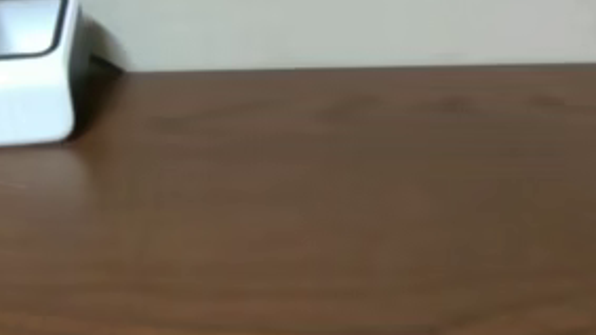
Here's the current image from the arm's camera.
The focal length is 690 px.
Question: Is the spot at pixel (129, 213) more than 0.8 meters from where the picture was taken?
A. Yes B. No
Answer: B

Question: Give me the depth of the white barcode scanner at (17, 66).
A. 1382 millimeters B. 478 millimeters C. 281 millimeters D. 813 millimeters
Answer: B

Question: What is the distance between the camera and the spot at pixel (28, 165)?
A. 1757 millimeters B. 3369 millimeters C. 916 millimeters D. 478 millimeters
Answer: D

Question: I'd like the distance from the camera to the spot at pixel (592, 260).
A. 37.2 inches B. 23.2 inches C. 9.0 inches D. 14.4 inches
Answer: D

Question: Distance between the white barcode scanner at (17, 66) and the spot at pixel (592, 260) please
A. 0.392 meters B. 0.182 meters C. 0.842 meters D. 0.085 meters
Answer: A

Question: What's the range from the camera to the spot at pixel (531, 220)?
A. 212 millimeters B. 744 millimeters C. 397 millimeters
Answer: C

